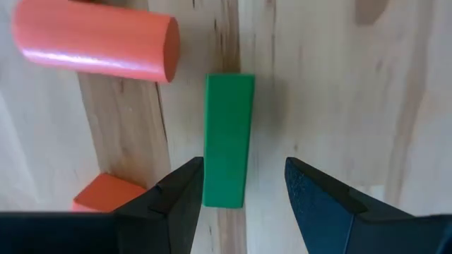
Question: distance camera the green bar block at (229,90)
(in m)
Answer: Approx. 0.104 meters

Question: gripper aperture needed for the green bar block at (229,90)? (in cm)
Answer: Approx. 2.1 centimeters

